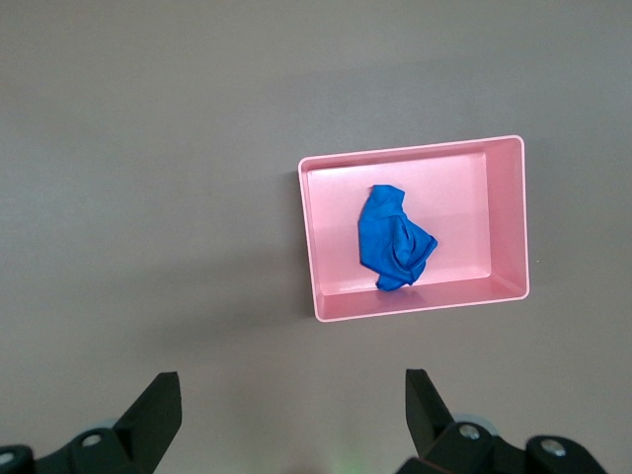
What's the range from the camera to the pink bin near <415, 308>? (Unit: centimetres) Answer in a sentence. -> I'd say 57.0 centimeters.
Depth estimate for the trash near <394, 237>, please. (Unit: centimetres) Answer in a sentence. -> The camera is 60.6 centimeters from the trash near <394, 237>.
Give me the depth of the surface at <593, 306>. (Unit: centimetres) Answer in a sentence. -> The surface at <593, 306> sits about 66.8 centimeters away.
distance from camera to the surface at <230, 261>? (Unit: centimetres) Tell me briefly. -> Approximately 64.8 centimeters.
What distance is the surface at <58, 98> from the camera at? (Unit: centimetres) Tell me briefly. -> 60.6 centimeters.
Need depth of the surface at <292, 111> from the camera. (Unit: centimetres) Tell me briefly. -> 61.3 centimeters or so.
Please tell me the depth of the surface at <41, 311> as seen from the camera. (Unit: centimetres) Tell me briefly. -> About 65.7 centimeters from the camera.
